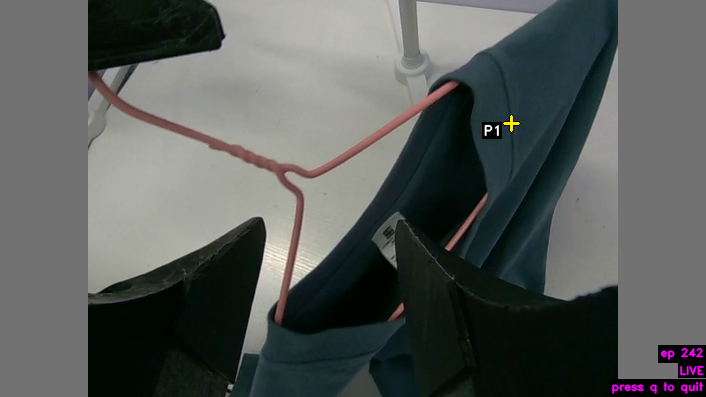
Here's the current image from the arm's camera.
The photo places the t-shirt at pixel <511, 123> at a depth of 190 millimetres.
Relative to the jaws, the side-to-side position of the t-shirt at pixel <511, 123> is 99 millimetres right.
